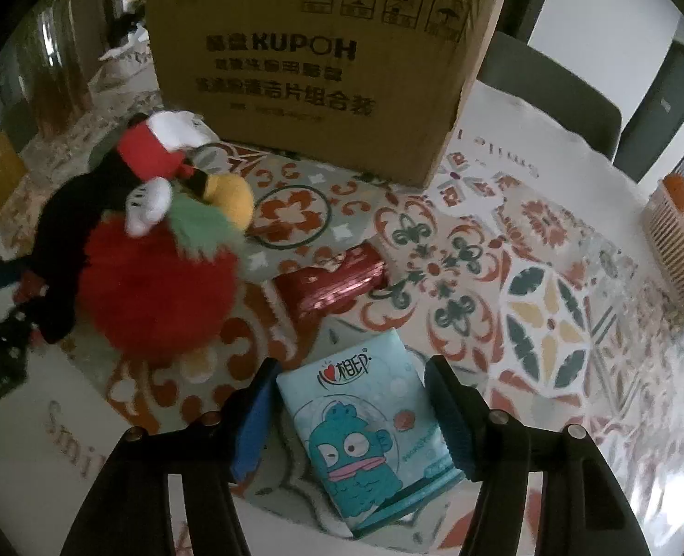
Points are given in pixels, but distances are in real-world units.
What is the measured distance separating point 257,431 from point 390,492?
0.169 feet

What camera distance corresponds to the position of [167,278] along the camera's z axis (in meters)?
0.088

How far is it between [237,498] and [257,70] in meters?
0.236

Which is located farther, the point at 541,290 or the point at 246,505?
the point at 541,290

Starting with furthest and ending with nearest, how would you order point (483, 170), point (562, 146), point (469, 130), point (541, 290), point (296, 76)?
point (562, 146), point (469, 130), point (483, 170), point (541, 290), point (296, 76)

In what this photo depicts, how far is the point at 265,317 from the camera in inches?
5.42

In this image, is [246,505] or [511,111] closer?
[246,505]

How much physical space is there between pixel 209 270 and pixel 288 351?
0.055 meters

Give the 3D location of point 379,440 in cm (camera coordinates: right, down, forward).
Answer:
(1.3, 5.7, 8.8)

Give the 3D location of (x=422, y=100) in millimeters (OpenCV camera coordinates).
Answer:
(43, -98, 130)

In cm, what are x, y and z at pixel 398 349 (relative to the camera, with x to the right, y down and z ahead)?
(2.1, 2.7, 10.5)

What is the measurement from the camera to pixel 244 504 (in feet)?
0.302

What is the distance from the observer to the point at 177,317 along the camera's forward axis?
9.2cm

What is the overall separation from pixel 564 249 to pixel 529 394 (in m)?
0.135

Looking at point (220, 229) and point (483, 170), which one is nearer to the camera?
point (220, 229)

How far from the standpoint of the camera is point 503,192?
0.678 feet

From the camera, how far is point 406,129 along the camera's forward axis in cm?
15.0

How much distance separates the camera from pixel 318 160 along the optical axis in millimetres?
197

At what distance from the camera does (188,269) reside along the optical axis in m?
0.092

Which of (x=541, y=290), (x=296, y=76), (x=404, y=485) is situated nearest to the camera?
(x=404, y=485)

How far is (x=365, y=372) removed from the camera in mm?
100

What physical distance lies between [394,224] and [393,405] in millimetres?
113

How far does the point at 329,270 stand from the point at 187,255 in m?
0.064
